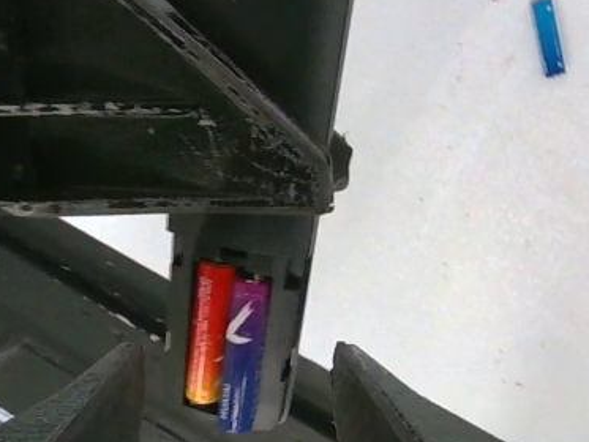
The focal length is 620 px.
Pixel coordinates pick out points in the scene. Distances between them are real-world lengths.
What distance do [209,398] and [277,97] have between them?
84 mm

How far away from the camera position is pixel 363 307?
1.349 ft

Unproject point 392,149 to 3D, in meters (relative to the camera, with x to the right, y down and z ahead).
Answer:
(0.060, -0.044, 0.396)

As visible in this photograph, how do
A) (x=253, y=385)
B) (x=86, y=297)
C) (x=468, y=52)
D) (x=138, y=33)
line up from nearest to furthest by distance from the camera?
(x=138, y=33), (x=253, y=385), (x=468, y=52), (x=86, y=297)

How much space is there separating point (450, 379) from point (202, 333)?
28.6 cm

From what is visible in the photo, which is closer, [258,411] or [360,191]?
[258,411]

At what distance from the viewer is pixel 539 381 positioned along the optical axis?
0.40 meters

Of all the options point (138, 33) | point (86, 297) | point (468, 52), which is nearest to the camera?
point (138, 33)

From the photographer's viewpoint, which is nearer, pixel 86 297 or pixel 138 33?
pixel 138 33

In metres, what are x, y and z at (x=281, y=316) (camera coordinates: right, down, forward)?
(-0.003, 0.025, 0.161)

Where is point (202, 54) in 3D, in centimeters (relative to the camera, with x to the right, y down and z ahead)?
(-2.0, -3.6, 13.6)

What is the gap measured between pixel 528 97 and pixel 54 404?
0.35 metres

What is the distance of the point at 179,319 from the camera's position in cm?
16.6

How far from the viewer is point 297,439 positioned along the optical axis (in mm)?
423

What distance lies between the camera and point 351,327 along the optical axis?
1.359 ft

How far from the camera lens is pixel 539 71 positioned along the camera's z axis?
380mm

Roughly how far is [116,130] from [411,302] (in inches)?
11.63

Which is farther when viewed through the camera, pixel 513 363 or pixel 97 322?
pixel 97 322

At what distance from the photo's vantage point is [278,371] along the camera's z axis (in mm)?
166

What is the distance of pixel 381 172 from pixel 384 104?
4.1 centimetres

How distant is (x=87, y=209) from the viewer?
0.467 feet

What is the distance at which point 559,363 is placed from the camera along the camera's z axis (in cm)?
39.8

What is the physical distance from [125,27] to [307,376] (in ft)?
1.07
